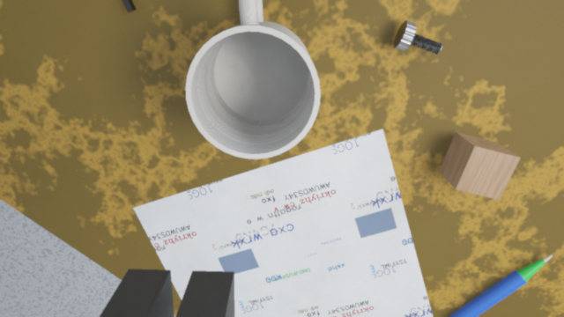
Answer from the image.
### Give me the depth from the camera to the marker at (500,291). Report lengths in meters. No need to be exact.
0.34 m or so.

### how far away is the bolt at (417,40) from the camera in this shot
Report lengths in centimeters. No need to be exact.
Close to 27 cm.

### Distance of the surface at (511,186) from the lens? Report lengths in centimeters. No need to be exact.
It's about 32 cm away.

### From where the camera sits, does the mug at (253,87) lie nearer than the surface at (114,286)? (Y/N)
Y

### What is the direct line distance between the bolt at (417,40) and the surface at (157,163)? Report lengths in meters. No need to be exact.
Approximately 0.21 m.

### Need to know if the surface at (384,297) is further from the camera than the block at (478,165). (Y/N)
Y

